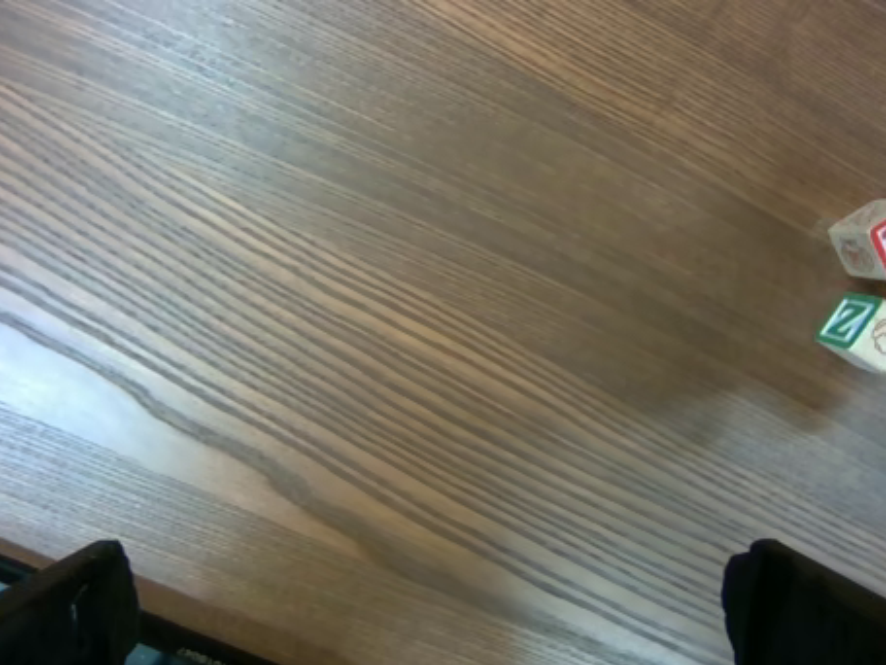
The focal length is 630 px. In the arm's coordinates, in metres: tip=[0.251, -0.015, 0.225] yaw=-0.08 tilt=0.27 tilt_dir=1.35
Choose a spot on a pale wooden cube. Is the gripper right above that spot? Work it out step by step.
Pale wooden cube: at (873, 333)
Going straight down, the gripper lands at: (421, 330)
Error right in the picture ≈ 0.222 m
Error up in the picture ≈ 0.005 m
Picture right, in the arm's axes = (cos(yaw), sin(yaw)) = (cos(-0.08), sin(-0.08)) = (0.997, -0.080)
Picture up, in the arm's axes = (-sin(yaw), cos(yaw)) = (0.080, 0.997)
Move = error right * picture right + error up * picture up = 0.222 * (0.997, -0.080) + 0.005 * (0.080, 0.997) = (0.222, -0.013) m
Goal = tip + move = (0.251, -0.015) + (0.222, -0.013) = (0.473, -0.028) m
Length of the move = sqrt(0.222^2 + (-0.013)^2) = 0.222 m
Lined up (within 0.02 m)? 0.222 >= 0.02, so no
